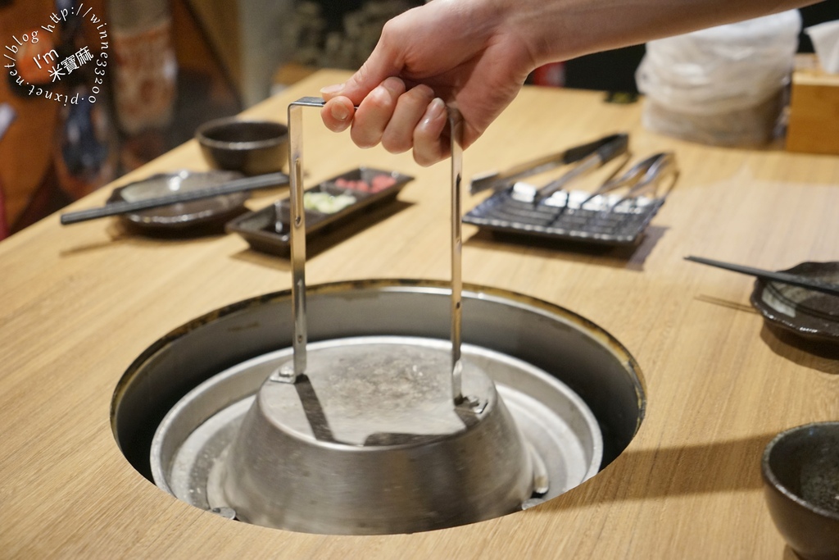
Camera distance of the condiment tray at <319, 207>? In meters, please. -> Roughly 1.158 m.
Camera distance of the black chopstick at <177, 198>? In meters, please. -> Roughly 1.142 m.
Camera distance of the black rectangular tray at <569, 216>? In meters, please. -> Roughly 1.145 m.
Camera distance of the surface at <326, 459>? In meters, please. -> Roughly 0.868 m.
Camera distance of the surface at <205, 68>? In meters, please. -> Roughly 1.730 m.
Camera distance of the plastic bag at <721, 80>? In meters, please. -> Roughly 1.357 m.
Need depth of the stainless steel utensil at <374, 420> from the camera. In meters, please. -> 0.888 m from the camera.
